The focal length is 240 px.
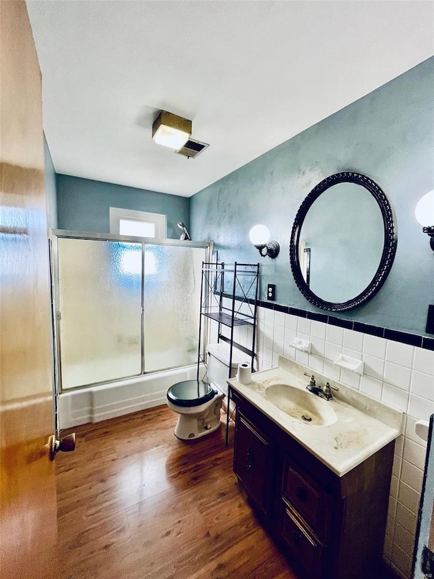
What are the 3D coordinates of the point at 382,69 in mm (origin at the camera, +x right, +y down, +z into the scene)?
(743, -985, 1068)

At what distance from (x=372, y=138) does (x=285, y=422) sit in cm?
146

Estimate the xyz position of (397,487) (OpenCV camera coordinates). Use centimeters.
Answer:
(83, 91, 110)

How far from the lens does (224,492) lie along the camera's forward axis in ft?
5.06

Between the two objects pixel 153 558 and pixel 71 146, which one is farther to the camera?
pixel 71 146

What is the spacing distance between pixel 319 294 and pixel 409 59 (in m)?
1.12

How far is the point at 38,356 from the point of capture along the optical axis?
24.4 inches

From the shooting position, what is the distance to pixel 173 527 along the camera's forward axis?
1337 millimetres

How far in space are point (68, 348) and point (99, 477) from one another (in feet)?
3.58

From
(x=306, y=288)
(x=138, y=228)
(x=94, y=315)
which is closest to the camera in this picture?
(x=306, y=288)

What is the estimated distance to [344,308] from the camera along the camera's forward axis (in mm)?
1309

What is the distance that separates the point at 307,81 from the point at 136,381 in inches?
103

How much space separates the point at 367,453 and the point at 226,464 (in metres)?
1.15

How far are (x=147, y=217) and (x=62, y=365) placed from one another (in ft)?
6.05

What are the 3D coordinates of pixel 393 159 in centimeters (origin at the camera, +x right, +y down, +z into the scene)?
(83, -61, 111)

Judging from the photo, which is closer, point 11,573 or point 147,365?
point 11,573

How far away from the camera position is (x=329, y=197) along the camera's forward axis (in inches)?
55.5

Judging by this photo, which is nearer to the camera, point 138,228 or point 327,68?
point 327,68

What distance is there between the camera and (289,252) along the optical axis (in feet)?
5.53

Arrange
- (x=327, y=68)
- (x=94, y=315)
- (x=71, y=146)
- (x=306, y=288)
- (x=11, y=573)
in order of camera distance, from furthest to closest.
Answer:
(x=94, y=315) → (x=71, y=146) → (x=306, y=288) → (x=327, y=68) → (x=11, y=573)

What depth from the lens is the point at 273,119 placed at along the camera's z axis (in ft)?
4.81

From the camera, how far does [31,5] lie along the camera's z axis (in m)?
0.85

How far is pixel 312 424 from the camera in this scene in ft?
4.33
